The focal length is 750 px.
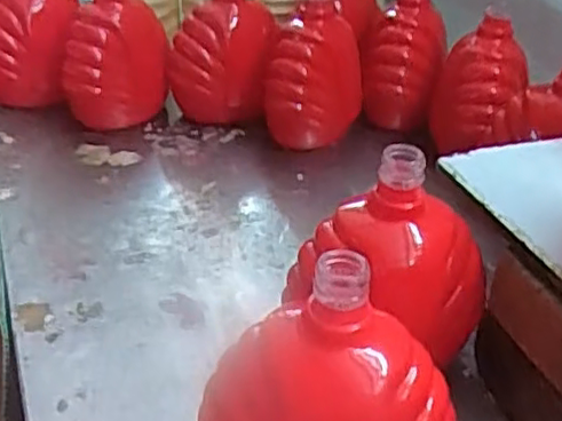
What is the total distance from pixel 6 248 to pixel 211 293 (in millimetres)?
178

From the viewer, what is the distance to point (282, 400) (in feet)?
1.286

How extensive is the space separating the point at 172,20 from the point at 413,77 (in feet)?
1.026

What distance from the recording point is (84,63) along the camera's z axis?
779 mm

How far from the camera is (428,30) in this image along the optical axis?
79.0 centimetres

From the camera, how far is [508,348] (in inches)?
19.76

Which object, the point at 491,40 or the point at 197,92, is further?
the point at 197,92

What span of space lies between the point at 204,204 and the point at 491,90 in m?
0.298

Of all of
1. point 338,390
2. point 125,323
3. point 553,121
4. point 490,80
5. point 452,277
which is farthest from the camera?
point 490,80

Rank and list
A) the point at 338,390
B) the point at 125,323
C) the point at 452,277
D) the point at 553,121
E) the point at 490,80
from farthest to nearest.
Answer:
the point at 490,80 > the point at 553,121 > the point at 125,323 > the point at 452,277 > the point at 338,390

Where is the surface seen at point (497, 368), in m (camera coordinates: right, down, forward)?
(0.147, 0.108, 0.512)

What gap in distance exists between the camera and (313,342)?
0.380 metres

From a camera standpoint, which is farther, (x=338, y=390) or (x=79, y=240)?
(x=79, y=240)

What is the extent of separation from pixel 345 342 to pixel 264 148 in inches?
18.91

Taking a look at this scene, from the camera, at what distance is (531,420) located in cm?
49.0

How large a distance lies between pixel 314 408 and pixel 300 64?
44.4 centimetres

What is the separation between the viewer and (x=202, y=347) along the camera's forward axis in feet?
1.841

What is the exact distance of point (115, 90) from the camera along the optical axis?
0.796 m

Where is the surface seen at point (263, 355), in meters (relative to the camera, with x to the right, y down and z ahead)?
(-0.009, 0.077, 0.403)

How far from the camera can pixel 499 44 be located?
2.301 ft

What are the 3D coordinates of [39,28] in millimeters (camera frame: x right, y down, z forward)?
(-256, -194, 800)

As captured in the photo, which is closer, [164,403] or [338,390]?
[338,390]

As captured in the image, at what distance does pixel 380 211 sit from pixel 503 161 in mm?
142
